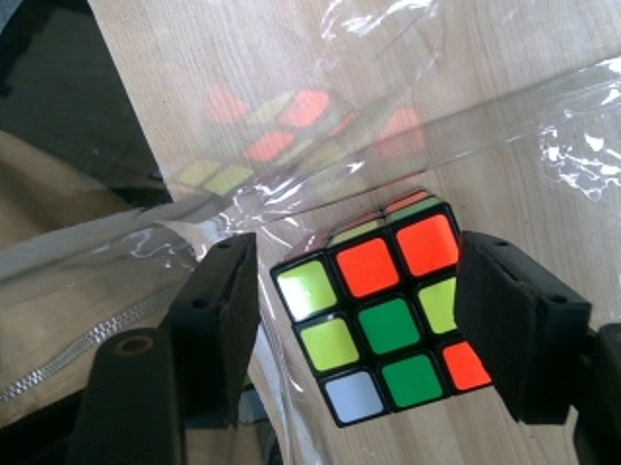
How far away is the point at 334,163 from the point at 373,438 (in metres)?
0.131

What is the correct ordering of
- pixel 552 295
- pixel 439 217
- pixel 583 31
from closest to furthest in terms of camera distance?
pixel 552 295, pixel 439 217, pixel 583 31

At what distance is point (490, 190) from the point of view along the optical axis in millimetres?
165

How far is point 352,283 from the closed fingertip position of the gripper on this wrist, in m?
0.015

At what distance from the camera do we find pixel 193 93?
0.587 ft

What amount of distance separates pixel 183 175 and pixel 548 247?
15.6 centimetres

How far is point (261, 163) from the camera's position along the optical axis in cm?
18.0

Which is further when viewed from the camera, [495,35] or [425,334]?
[495,35]

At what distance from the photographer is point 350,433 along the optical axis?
20.1cm

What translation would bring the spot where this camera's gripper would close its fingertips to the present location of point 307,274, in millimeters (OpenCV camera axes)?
(-13, 6, 14)

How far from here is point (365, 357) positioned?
0.127 meters

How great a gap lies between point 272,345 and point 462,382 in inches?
3.87

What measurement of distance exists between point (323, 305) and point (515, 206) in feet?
0.302

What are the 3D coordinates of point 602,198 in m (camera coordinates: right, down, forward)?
(0.112, -0.013, 0.158)

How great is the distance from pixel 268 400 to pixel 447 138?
14.6 centimetres

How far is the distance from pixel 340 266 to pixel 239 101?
0.300 feet

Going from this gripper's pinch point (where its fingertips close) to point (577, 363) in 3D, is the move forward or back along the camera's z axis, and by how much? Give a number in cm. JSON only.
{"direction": "back", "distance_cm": 4.5}

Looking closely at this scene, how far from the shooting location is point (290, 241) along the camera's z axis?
0.185 m

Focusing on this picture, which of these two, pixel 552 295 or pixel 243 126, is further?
pixel 243 126

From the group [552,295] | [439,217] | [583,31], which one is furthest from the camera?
[583,31]

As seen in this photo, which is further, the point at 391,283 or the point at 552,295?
the point at 391,283

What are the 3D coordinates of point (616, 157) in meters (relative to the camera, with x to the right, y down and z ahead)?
(0.115, -0.028, 0.154)

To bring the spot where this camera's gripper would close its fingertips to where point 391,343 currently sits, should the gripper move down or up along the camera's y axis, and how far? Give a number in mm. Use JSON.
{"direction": "down", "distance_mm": 27}

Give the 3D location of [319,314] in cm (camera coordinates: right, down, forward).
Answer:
(0.3, 2.5, 12.8)

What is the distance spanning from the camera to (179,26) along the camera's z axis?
0.174 metres

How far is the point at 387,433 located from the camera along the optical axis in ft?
0.646

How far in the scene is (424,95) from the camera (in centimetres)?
16.2
